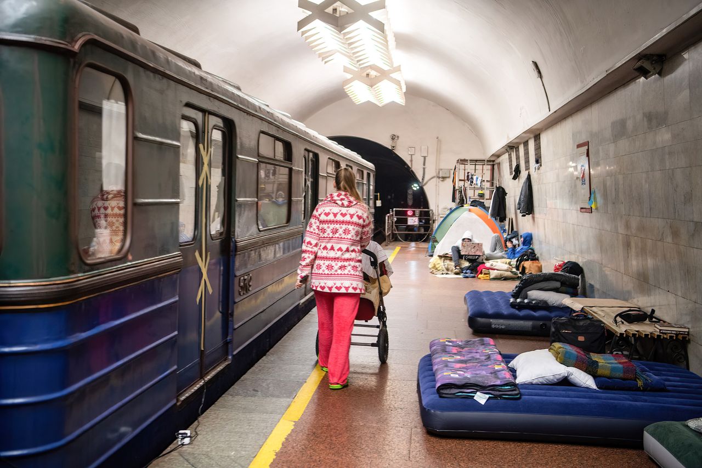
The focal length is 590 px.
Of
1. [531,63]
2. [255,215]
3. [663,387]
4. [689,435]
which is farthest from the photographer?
[531,63]

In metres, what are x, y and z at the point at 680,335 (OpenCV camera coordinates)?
(2.85, 0.88, 5.08)

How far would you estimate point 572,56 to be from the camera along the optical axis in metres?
7.90

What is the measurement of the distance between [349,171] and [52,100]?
3.01 m

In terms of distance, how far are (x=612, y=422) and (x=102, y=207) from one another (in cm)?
348

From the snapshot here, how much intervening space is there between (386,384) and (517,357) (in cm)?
117

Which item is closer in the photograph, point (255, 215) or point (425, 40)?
point (255, 215)

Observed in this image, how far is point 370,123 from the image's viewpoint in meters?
22.0

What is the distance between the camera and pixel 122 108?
3.17 meters

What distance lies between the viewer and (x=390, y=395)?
4977 millimetres

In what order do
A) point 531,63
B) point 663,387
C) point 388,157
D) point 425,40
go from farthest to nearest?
1. point 388,157
2. point 425,40
3. point 531,63
4. point 663,387

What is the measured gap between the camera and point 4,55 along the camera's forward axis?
2.57 meters

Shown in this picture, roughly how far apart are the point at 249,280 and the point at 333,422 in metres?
1.65

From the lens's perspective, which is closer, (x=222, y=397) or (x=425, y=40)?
(x=222, y=397)

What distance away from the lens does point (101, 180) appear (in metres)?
2.99

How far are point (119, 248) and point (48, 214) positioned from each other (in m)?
0.58

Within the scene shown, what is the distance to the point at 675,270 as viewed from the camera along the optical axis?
17.5ft

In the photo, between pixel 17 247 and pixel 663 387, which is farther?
pixel 663 387

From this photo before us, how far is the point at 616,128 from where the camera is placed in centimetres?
711

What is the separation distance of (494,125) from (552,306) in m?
9.46

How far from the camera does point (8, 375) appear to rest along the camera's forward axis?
2.57m

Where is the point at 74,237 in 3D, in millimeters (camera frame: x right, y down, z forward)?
(-1272, 18, 2699)

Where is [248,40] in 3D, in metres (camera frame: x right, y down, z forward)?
(-1.91, -3.62, 10.99)
